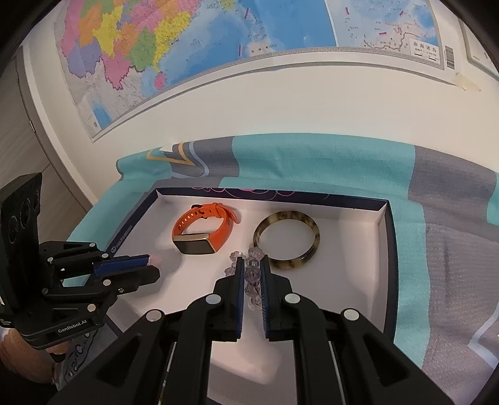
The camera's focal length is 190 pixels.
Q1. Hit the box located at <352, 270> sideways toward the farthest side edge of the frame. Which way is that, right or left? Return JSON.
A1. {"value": "left"}

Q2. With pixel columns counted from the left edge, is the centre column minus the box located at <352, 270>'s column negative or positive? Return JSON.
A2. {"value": "negative"}

